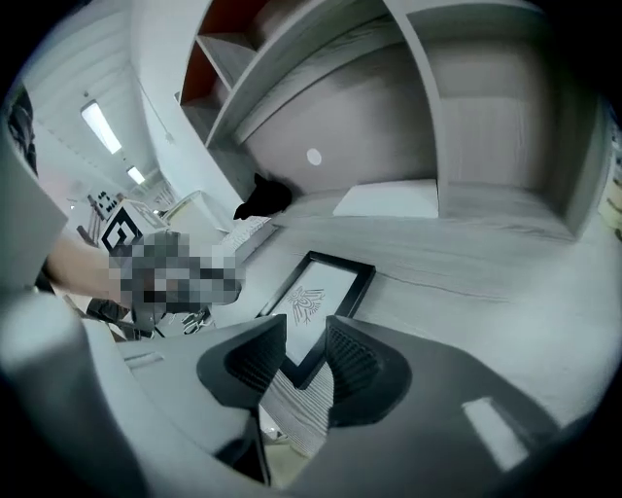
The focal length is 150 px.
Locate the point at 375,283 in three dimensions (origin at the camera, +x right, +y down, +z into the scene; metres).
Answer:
(0.080, 0.045, 0.164)

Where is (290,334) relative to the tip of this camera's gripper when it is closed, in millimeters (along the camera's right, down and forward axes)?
(-15, 51, 50)

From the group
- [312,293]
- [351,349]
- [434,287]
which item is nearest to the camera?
[351,349]

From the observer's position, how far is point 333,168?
14.58 inches

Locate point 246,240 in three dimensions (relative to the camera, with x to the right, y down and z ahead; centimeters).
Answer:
(-15.9, -1.4, 35.5)

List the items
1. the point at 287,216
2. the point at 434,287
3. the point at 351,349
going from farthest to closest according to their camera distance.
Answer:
the point at 287,216 > the point at 434,287 > the point at 351,349

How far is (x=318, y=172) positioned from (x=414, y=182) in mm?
263

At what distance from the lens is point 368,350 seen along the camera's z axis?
62 millimetres

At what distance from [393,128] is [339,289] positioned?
1.023 feet

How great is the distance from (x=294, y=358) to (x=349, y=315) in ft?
0.242

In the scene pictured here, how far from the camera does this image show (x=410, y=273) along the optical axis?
0.492 ft

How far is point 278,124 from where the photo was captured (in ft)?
1.133

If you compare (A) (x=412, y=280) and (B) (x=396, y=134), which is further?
(B) (x=396, y=134)

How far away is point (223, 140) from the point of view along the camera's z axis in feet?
1.435

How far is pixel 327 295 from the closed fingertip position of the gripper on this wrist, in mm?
74

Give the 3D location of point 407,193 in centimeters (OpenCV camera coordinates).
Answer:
(19.2, -10.3, 24.5)

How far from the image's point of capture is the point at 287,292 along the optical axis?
8.18 inches

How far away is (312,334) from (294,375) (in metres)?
0.047

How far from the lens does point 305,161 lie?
40.6 cm

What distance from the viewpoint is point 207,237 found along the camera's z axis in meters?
1.210

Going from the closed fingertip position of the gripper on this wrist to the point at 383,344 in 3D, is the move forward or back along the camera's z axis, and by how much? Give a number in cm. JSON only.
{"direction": "back", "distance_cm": 4.4}

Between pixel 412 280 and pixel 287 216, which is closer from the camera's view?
pixel 412 280

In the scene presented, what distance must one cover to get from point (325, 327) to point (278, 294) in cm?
9.3

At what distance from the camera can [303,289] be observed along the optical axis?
0.648 ft

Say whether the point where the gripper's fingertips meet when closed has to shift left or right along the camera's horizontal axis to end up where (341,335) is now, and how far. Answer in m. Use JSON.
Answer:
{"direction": "right", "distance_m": 0.028}

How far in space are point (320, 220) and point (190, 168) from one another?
157.7cm
